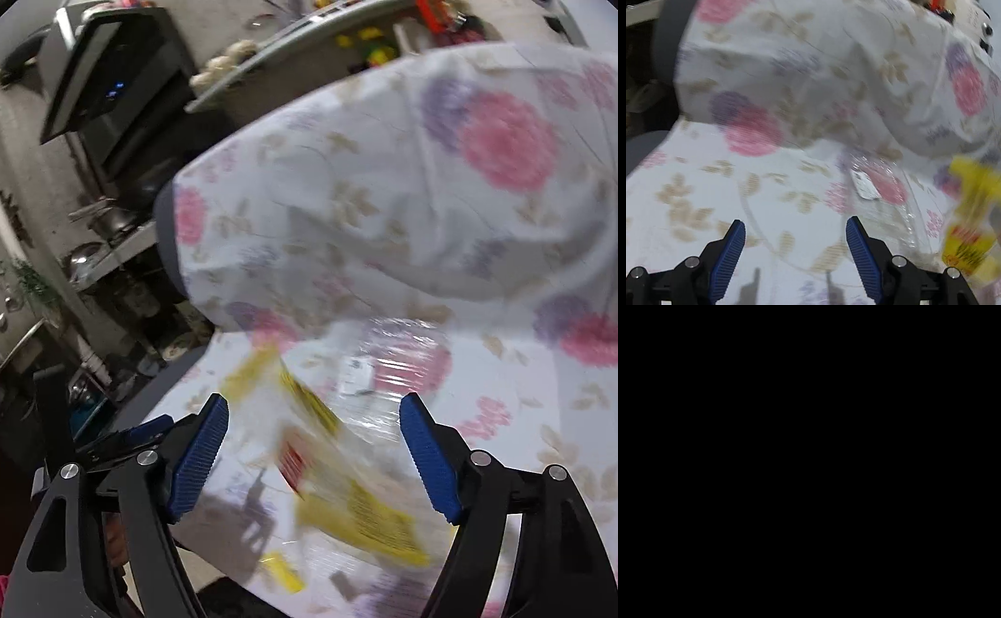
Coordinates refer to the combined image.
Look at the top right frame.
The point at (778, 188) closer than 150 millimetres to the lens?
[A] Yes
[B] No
[B]
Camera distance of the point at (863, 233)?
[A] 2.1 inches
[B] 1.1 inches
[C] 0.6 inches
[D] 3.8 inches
[D]
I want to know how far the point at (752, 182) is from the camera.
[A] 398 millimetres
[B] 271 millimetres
[B]
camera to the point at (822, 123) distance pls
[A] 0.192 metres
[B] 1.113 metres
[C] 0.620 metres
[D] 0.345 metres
[D]
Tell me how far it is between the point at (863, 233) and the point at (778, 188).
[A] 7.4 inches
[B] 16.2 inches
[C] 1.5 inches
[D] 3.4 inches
[A]
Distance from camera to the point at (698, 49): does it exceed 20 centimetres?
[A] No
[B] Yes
[B]
